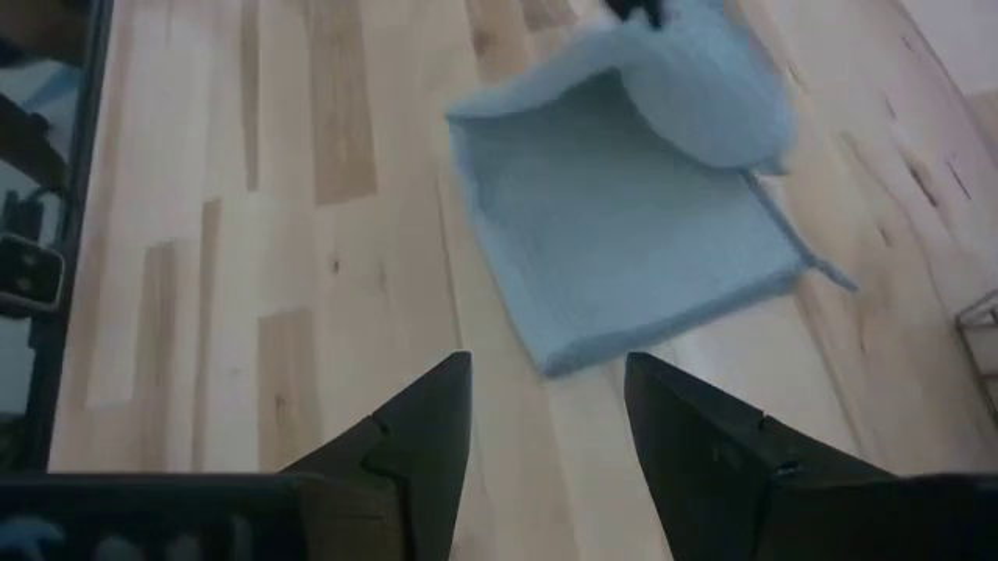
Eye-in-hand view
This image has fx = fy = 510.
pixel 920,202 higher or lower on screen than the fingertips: higher
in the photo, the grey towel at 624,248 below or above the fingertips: above
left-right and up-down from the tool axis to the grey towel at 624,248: 67 mm right, 36 mm down
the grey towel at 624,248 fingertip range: 224 mm
